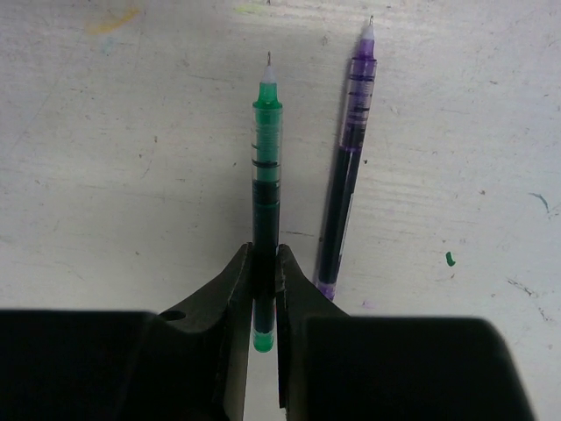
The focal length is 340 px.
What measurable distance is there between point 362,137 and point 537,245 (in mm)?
101

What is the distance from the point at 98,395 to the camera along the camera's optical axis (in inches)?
1.19

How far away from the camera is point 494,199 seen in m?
0.149

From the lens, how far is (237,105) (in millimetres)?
138

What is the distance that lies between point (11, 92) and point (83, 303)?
10.7 centimetres

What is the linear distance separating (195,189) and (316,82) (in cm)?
6.8

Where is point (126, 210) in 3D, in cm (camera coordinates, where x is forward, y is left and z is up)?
(15.9, 7.2, 0.3)

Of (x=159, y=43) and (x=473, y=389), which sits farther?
(x=159, y=43)

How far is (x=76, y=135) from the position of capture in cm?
14.5

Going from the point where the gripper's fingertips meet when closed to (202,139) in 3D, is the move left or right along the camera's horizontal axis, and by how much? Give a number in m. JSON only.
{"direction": "left", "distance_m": 0.026}

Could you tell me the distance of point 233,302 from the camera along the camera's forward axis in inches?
3.42

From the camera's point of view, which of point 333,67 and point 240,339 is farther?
point 333,67

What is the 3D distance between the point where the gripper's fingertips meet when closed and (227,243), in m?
0.024

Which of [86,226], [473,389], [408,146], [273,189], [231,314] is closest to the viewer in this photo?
[473,389]

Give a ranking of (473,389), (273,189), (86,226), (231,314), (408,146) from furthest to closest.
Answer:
(86,226), (408,146), (273,189), (231,314), (473,389)

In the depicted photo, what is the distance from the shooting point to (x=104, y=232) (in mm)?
165

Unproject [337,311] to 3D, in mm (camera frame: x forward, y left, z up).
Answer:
(82, -13, -23)

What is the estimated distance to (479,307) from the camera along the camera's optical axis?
0.568 ft

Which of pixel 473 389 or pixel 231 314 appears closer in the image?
pixel 473 389

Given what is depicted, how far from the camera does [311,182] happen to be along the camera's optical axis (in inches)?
5.89

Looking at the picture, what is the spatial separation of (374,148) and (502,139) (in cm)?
5.2

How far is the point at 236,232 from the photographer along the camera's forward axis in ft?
0.529

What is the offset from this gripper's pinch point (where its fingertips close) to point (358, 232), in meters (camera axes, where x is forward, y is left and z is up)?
(0.009, -0.042, 0.009)

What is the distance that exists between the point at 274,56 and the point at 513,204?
12.0 cm

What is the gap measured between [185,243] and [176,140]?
4.9 cm

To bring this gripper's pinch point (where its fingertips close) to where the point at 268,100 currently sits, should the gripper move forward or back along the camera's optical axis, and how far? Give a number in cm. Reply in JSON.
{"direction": "back", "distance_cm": 4.4}

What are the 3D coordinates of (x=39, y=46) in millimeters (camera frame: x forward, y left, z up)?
(131, 93, 65)
